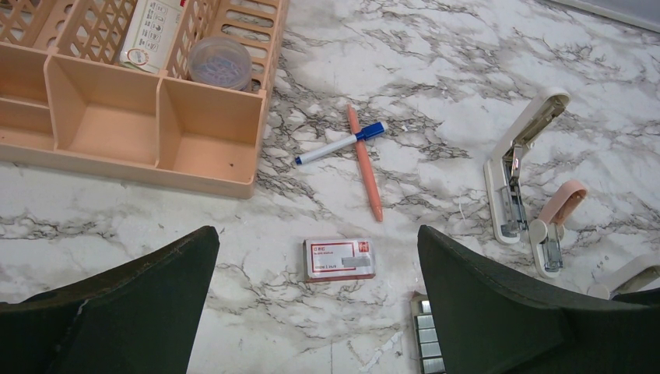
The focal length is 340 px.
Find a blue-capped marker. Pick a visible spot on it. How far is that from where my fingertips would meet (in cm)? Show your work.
Where the fingertips would meet: at (316, 233), depth: about 14.9 cm
Blue-capped marker: at (370, 132), depth: about 37.2 cm
Ahead = object depth - fingertip depth = 37.2 - 14.9 = 22.3 cm
Right of the fingertips: about 4.8 cm
Down from the fingertips: about -8.4 cm
Straight-line distance = sqrt(ahead^2 + right^2 + down^2) = sqrt(22.3^2 + 4.8^2 + (-8.4)^2) = 24.3 cm
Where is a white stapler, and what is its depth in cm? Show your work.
Position in the image: (546, 107)
Opposite edges: (494, 231), (541, 90)
Apparent span = sqrt((541 - 494)^2 + (231 - 90)^2) = 149 px
True span: about 15.8 cm
Depth = focal length * true span / apparent span = 340 * 15.8 / 149 = 36.1 cm
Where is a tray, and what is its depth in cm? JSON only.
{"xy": [100, 118], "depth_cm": 30.8}
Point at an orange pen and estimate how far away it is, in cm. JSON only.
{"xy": [363, 156], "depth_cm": 37.5}
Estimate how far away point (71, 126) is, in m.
0.290
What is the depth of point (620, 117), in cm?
50.7
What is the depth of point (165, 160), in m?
0.307
